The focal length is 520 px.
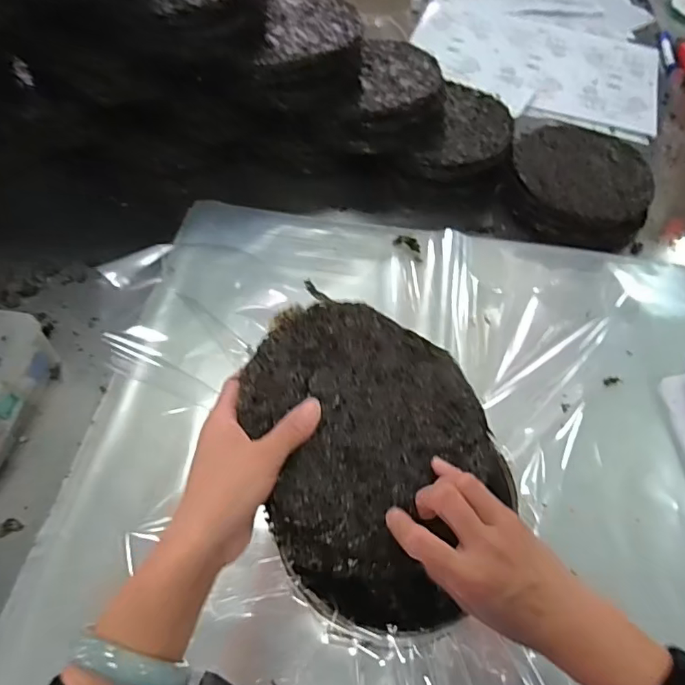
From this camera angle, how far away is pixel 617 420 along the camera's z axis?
564mm

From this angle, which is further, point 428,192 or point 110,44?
point 428,192

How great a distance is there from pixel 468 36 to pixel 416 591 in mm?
1086

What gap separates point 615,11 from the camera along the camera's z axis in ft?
3.83

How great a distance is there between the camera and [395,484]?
384mm

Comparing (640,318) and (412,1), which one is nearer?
(640,318)

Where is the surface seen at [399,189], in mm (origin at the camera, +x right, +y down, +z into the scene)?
(90, -222, 789)

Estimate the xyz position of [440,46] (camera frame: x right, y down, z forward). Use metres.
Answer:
(0.199, -0.574, 1.060)

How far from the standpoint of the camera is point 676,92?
989 millimetres

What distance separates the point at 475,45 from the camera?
3.463ft

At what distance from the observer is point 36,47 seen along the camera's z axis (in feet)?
2.07

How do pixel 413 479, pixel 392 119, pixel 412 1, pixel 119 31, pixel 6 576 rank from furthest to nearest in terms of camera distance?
pixel 412 1 > pixel 392 119 > pixel 119 31 > pixel 6 576 > pixel 413 479

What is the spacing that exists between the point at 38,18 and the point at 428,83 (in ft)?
1.49

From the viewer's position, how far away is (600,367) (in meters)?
0.61

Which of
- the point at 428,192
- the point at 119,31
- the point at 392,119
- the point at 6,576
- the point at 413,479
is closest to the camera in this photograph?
the point at 413,479

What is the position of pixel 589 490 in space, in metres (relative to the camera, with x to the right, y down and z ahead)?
(0.271, 0.162, 0.528)

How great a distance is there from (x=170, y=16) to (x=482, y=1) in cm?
88.6

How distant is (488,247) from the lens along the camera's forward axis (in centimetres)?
75.5

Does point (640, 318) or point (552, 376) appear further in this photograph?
point (640, 318)

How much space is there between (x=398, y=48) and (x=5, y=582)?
0.82m

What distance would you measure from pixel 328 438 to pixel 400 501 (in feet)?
0.24

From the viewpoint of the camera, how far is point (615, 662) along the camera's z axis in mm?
292

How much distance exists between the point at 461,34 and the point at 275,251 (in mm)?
705
